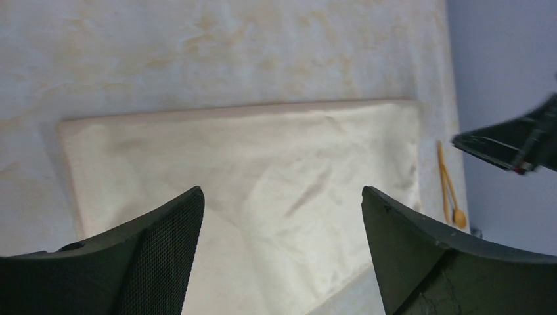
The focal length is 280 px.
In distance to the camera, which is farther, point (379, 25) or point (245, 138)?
point (379, 25)

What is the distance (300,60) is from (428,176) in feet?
1.23

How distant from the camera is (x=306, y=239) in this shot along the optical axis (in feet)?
1.10

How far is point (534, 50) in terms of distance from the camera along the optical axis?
562 mm

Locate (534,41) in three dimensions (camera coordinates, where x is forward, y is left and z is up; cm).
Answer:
(55.7, -49.9, 23.0)

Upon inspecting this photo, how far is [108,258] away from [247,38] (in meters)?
0.25

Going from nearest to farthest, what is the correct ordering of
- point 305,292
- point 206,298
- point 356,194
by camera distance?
point 206,298 < point 305,292 < point 356,194

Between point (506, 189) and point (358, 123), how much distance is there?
52.6 cm

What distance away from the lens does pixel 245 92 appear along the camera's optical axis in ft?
0.91

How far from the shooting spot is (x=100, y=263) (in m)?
0.07

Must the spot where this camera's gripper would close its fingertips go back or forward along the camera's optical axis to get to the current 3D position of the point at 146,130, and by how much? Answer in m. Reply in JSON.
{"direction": "forward", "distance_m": 0.071}

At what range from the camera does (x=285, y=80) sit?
12.24 inches

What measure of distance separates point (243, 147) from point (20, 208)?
0.17 m

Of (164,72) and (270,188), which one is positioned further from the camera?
(270,188)

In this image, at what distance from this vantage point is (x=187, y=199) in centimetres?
12.4

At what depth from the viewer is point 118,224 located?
209mm

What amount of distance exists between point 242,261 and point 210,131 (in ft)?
0.43

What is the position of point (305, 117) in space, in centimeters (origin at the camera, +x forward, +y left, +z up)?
(33.0, -2.5, 4.7)

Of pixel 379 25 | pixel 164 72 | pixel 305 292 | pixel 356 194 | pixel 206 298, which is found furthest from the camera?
pixel 379 25

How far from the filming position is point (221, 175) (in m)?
0.26

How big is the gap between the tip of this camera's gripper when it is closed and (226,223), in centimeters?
13.6

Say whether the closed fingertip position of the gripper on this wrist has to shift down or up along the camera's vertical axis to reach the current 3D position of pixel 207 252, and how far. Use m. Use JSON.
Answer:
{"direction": "down", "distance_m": 0.066}

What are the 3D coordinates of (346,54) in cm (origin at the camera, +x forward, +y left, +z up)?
(37.9, -8.5, 13.8)

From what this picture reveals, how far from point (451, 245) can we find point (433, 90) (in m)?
0.56

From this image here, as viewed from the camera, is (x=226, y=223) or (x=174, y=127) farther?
(x=226, y=223)

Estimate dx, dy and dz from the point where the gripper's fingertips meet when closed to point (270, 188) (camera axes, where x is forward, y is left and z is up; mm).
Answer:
(151, 13, -13)

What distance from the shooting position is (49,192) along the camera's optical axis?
183 mm
